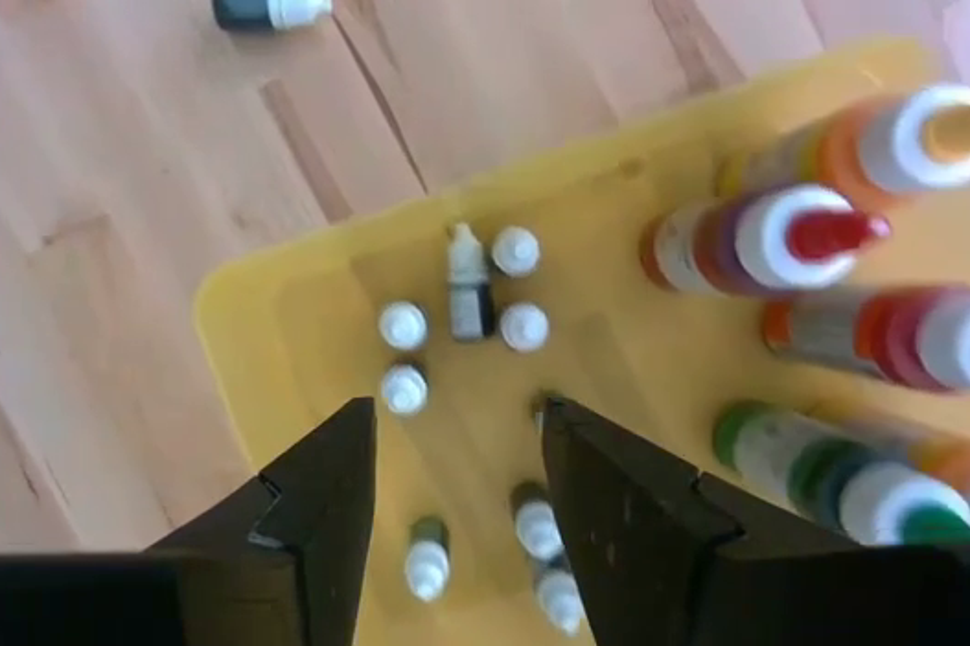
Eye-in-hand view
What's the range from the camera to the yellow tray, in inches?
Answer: 10.3
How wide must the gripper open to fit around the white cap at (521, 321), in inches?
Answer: 0.7
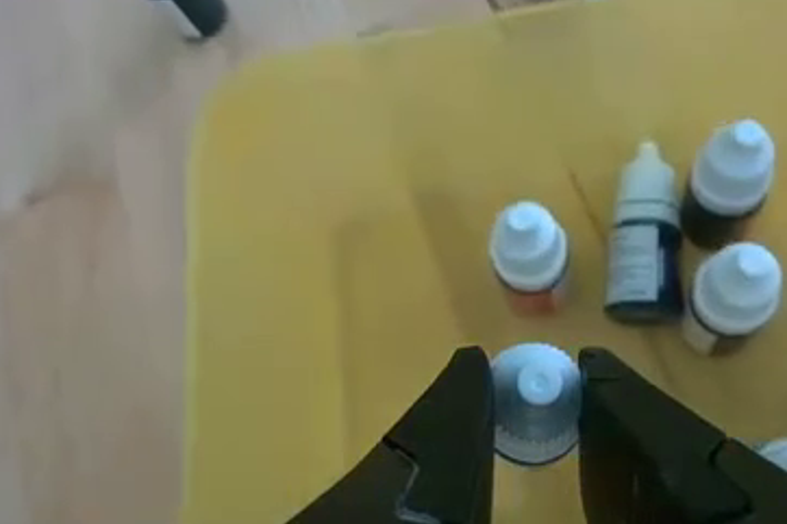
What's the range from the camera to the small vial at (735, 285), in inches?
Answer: 5.8
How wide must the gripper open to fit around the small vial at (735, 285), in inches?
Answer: 0.7
